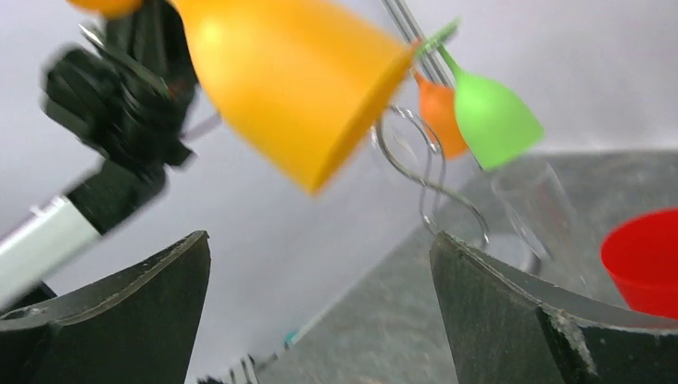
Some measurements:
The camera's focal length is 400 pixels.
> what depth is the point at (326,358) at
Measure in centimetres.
67.5
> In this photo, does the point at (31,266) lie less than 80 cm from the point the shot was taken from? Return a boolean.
true
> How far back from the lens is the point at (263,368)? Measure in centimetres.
76.1
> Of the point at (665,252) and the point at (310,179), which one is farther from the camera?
point at (665,252)
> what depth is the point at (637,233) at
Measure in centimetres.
31.0
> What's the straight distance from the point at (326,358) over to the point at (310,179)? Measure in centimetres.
57.4
